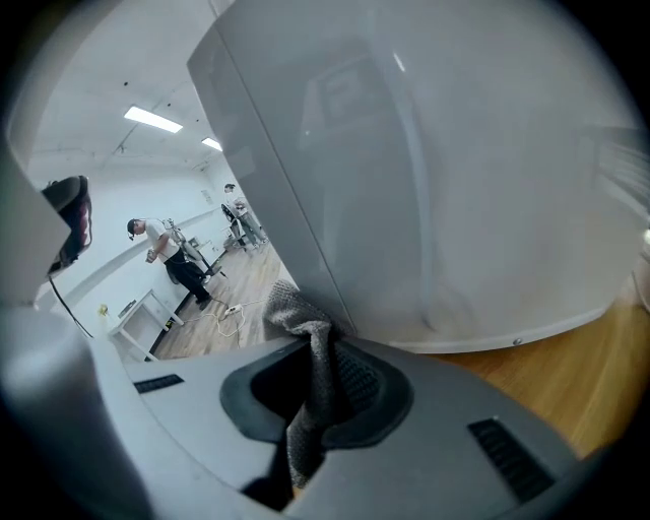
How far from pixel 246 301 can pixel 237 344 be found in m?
0.643

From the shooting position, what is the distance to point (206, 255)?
355.9 centimetres

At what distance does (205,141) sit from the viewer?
2.460m

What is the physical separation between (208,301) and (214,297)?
129mm

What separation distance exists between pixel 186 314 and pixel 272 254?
1.909 m

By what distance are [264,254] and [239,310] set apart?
1493 millimetres

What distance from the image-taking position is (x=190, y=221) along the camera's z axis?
10.671 ft

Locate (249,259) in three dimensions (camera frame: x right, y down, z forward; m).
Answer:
(-1.593, 0.024, 3.064)

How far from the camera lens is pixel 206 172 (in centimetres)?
411.4

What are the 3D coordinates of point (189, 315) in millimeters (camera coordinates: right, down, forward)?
(-2234, 943, 1972)

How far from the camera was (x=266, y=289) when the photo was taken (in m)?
1.817

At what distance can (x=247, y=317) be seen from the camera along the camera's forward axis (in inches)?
58.86

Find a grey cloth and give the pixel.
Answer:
(323, 386)

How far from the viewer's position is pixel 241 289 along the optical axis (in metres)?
2.060

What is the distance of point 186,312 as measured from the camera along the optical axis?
2.093m
